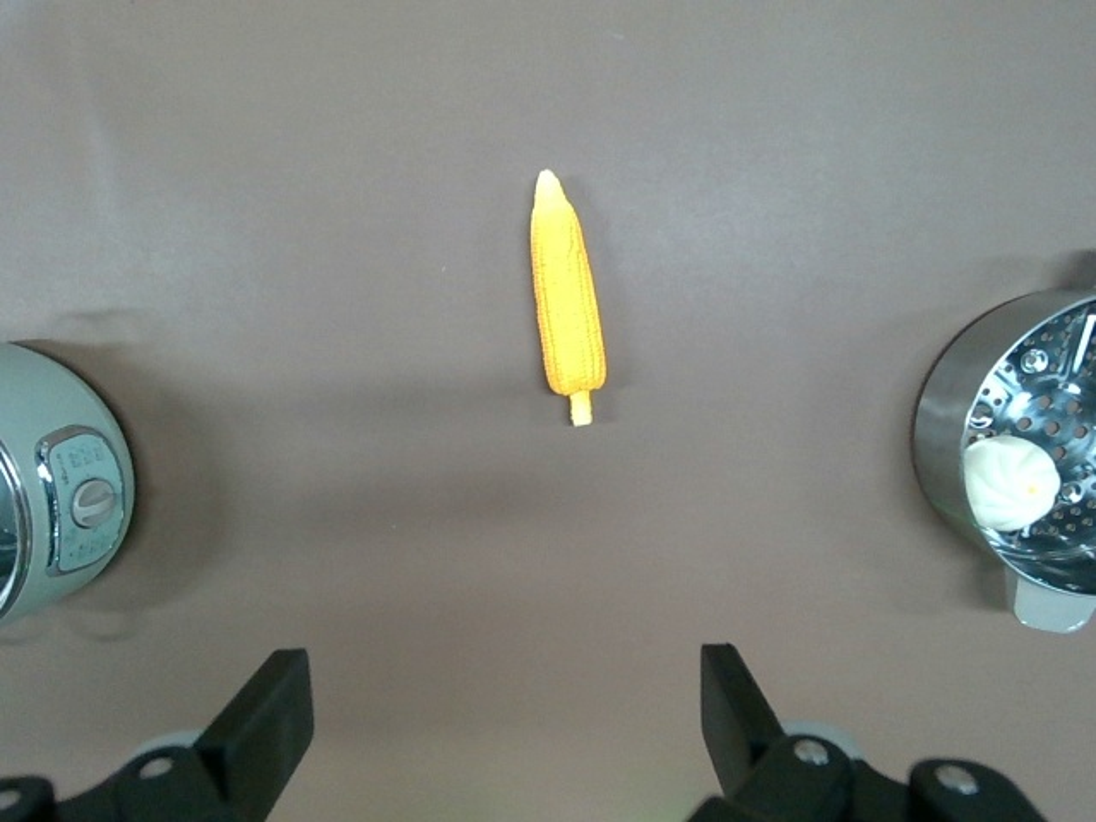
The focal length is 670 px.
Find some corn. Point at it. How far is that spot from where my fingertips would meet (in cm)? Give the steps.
Where the fingertips would meet: pixel (508, 654), depth ≈ 16.4 cm
Corn: pixel (569, 321), depth ≈ 52.8 cm
Ahead = object depth - fingertip depth = 52.8 - 16.4 = 36.4 cm
Right of the fingertips ≈ 2.4 cm
Down from the fingertips ≈ -13.3 cm
Total distance = sqrt(ahead^2 + right^2 + down^2) = sqrt(36.4^2 + 2.4^2 + (-13.3)^2) = 38.8 cm
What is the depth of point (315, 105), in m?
0.558
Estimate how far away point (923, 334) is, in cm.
55.3
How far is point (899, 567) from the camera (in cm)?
58.8
